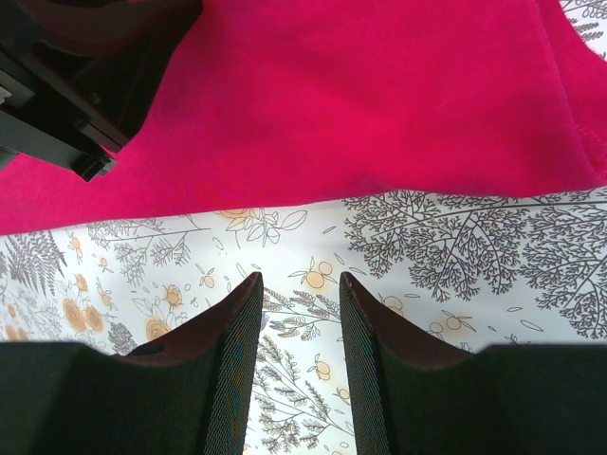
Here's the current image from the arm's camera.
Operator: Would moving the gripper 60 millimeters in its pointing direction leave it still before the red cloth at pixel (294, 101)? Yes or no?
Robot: yes
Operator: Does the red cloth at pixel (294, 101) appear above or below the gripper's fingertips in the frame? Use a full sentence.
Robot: The red cloth at pixel (294, 101) appears above the gripper's fingertips in the frame.
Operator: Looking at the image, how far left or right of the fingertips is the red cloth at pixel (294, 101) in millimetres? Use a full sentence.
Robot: The left-right offset of the red cloth at pixel (294, 101) with respect to the end effector is 4 millimeters left.
